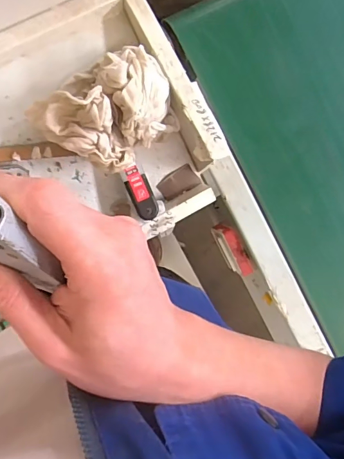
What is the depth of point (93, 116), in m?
0.37
